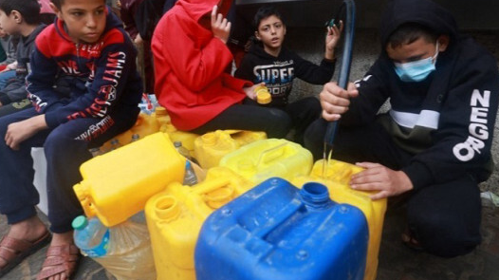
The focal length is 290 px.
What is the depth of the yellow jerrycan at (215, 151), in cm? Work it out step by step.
Opposite edges: (193, 146), (238, 146)
Physical size ≈ 31.0 cm
Size in the image = 238 - 193 = 45 px
Distance from the camera = focal length * physical size / size in the image = 290 * 31.0 / 45 = 199.8 cm
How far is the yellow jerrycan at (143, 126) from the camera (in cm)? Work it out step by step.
Opposite edges: (131, 129), (159, 129)
Physical size ≈ 23.1 cm
Size in the image = 159 - 131 = 28 px
Distance from the camera = focal length * physical size / size in the image = 290 * 23.1 / 28 = 239.2 cm
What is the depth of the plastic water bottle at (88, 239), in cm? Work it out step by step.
Opposite edges: (91, 218), (91, 258)
Physical size ≈ 18.4 cm
Size in the image = 258 - 218 = 40 px
Distance from the camera = focal length * physical size / size in the image = 290 * 18.4 / 40 = 133.4 cm
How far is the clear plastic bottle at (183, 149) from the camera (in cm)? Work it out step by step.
Opposite edges: (173, 141), (191, 158)
Physical size ≈ 19.0 cm
Size in the image = sqrt((191 - 173)^2 + (158 - 141)^2) = 25 px
Distance from the camera = focal length * physical size / size in the image = 290 * 19.0 / 25 = 220.4 cm
